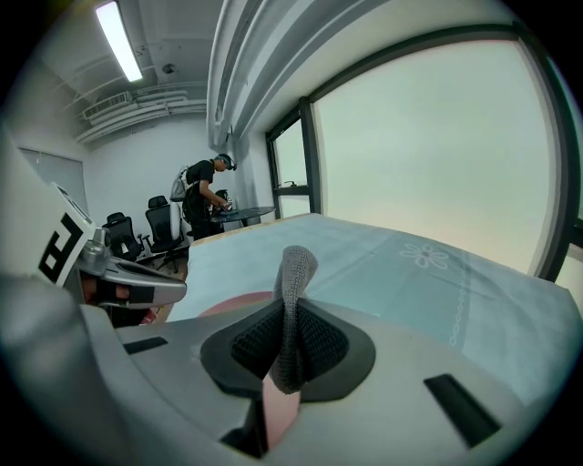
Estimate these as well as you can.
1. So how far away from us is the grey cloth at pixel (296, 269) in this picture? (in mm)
112mm.
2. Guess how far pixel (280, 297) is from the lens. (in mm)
104mm.
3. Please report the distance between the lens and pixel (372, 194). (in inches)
32.6in.
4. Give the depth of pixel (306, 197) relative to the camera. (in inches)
58.6in.
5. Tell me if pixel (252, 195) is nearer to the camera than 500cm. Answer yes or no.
Yes.
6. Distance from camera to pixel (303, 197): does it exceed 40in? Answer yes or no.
Yes.
